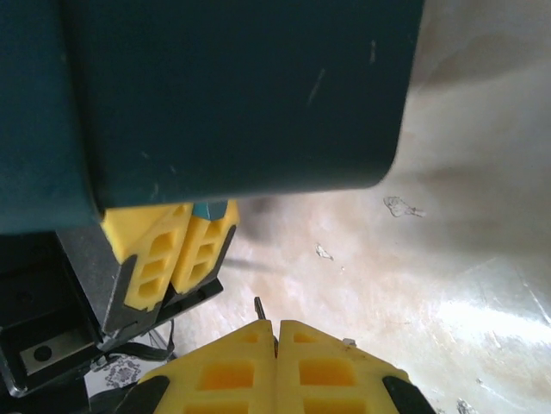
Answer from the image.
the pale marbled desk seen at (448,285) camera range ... 109 millimeters.
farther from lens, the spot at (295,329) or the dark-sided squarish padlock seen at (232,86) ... The spot at (295,329).
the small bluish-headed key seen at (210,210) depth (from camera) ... 122 millimeters.
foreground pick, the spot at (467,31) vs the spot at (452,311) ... The spot at (467,31).
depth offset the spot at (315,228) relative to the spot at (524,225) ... 76 millimeters.
